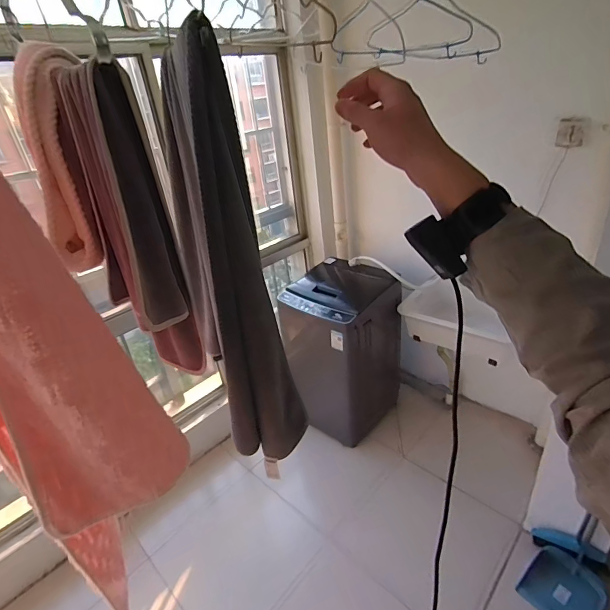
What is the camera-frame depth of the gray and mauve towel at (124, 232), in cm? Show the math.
Opposite edges: (86, 61), (175, 367)
Real size across the view ≈ 43.2 cm
Size in the image = √((175 - 86)² + (367 - 61)²) = 319 px
Focal length ≈ 380 px
Distance from the camera = focal length · real size / size in the image = 380 · 43.2 / 319 = 51.5 cm
